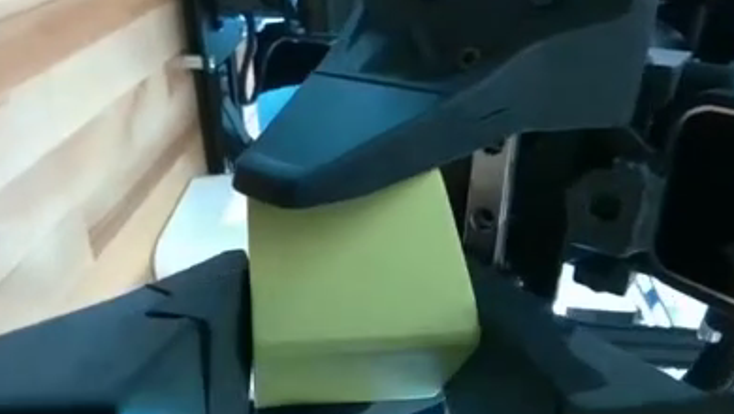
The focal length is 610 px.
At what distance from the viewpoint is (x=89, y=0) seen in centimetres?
36.2

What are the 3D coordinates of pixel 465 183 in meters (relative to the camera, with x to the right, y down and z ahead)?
(0.024, -0.006, 0.156)

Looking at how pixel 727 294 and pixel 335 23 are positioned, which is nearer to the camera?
pixel 727 294

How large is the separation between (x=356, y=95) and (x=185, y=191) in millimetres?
461

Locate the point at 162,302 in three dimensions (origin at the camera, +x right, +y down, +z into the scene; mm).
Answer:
(-26, 12, 75)

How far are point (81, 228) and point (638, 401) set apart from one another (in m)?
0.371

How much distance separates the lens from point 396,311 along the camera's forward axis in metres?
0.088

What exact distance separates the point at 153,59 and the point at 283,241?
41.8 centimetres

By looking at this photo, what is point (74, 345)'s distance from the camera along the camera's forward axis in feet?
0.188

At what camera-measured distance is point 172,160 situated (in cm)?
50.5

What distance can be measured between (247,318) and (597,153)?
0.312 feet

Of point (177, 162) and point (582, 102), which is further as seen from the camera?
point (177, 162)

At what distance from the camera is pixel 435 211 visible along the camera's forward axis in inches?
3.84

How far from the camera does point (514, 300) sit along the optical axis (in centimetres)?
8.9

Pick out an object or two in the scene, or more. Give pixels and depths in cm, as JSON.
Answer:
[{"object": "block", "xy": [358, 275], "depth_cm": 9.0}]

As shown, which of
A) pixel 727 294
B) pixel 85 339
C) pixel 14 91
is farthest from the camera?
pixel 14 91

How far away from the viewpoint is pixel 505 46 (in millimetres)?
121

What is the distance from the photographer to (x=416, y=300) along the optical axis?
0.089 metres
